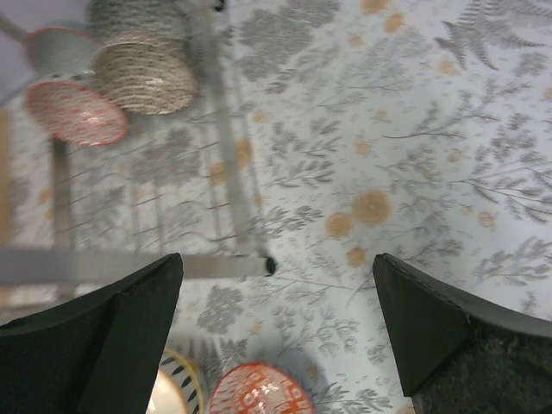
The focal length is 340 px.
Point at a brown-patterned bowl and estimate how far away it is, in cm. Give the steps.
Pixel: (142, 72)
Edge pixels: (121, 33), (161, 113)
Span in the image = sqrt((161 - 121)**2 + (113 - 33)**2) = 89 px
Physical span ~ 10.9 cm
Distance = focal length * physical span / span in the image = 340 * 10.9 / 89 = 41.6 cm
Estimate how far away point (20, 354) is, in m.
0.057
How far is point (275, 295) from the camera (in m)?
0.393
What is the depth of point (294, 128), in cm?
41.3
